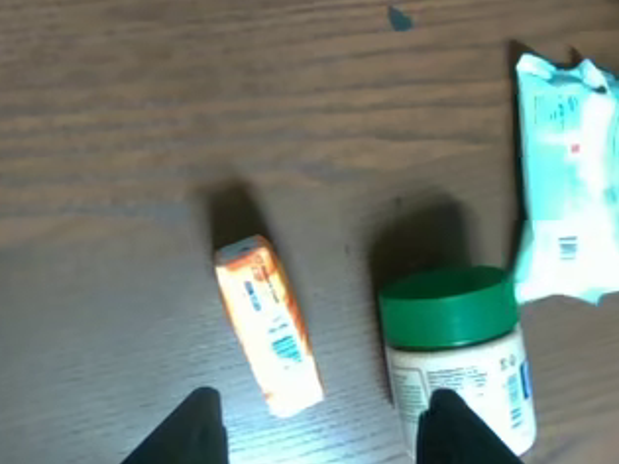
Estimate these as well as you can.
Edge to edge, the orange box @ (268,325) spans 3 centimetres.
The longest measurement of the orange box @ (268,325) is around 8 centimetres.
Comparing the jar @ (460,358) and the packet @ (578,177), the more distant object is the packet.
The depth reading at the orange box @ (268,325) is 28 centimetres.
